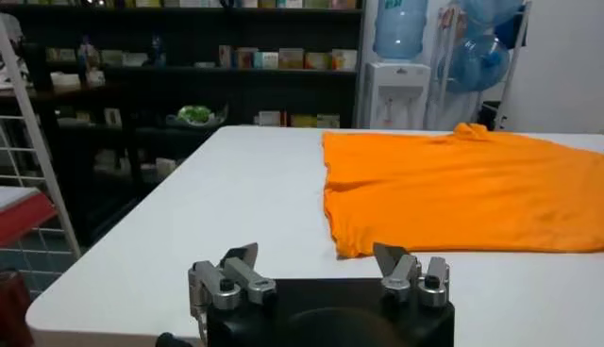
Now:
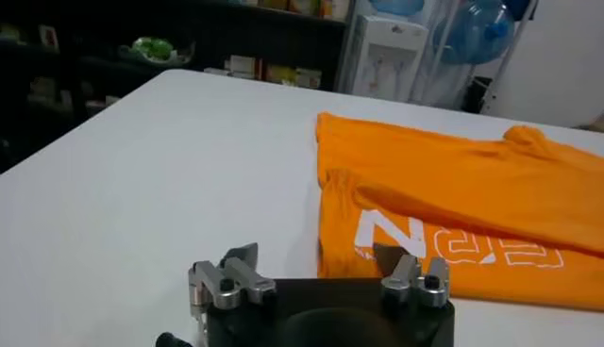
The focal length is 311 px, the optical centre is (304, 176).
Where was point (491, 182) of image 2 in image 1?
[470, 176]
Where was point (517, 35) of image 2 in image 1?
[513, 60]
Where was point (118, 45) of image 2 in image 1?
[166, 115]
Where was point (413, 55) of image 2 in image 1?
[420, 90]
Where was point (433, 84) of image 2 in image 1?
[445, 113]
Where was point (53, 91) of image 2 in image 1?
[114, 160]
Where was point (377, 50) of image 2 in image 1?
[387, 91]
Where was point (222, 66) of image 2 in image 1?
[252, 121]
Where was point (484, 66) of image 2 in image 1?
[489, 91]
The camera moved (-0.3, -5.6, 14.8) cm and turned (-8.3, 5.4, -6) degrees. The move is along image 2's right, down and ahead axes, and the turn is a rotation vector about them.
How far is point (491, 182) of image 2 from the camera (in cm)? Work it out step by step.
Match in image 1: (470, 176)
Lens distortion: small
Without the rotation = (470, 176) rotated by (8.3, -5.4, 6) degrees = (436, 147)
Disparity in x = 436 − 491 = -55 px
Pixels from centre = 436 − 304 = 132 px
Depth = (focal length × move right − pixels from centre × move ahead) ÷ disparity = (311 × (-0.3) − 132 × 14.8) ÷ (-55) = (-93.3 − 1953.6) ÷ (-55) = -2046.9 ÷ (-55) = 37.2 cm
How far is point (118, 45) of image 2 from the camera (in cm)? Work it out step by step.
Match in image 1: (166, 115)
Lens distortion: small
Without the rotation = (166, 115) rotated by (8.3, -5.4, 6) degrees = (132, 45)
Disparity in x = 132 − 118 = 14 px
Pixels from centre = 132 − 304 = -172 px
Depth = (focal length × move right − pixels from centre × move ahead) ÷ disparity = (311 × (-0.3) − (-172) × 14.8) ÷ 14 = (-93.3 − (-2545.6)) ÷ 14 = 2452.3 ÷ 14 = 175.2 cm
